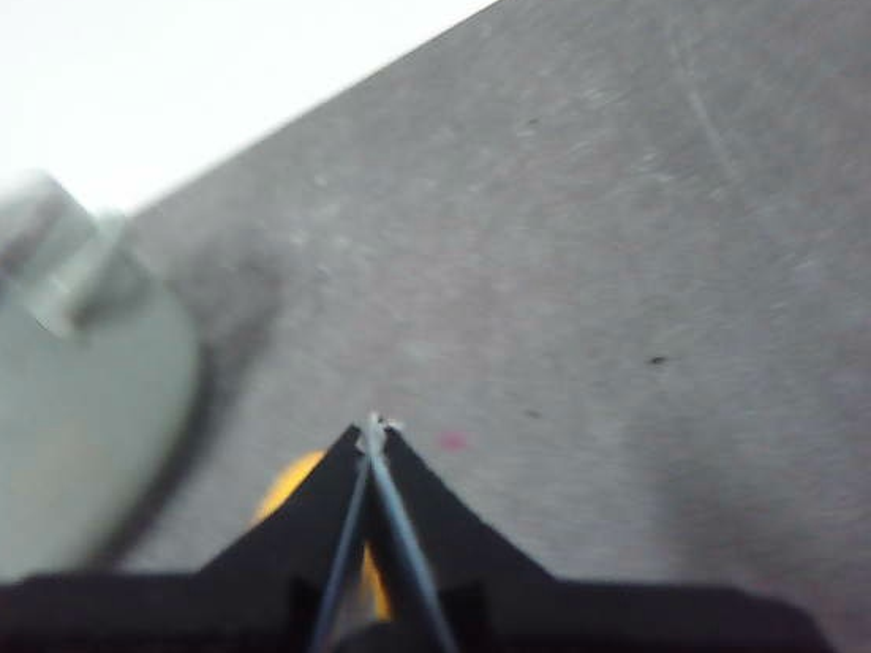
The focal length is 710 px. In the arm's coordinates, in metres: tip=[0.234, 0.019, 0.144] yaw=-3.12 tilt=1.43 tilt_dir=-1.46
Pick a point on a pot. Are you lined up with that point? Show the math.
Pot: pixel (18, 400)
Spot straight below the gripper: below the image
Gap right in the image: about -0.195 m
Gap up in the image: about 0.157 m
Image right, in the arm's axes = (cos(yaw), sin(yaw)) = (cos(-3.12), sin(-3.12)) = (-1.000, -0.022)
Image up, in the arm's axes = (-sin(yaw), cos(yaw)) = (0.022, -1.000)
Move = gap right * image right + gap up * image up = -0.195 * (-1.000, -0.022) + 0.157 * (0.022, -1.000) = (0.198, -0.153) m
Goal = tip + move = (0.234, 0.019) + (0.198, -0.153) = (0.432, -0.134) m
Length of the move = sqrt(0.198^2 + (-0.153)^2) = 0.250 m
Lined up (within 0.02 m)? 0.250 >= 0.02, so no
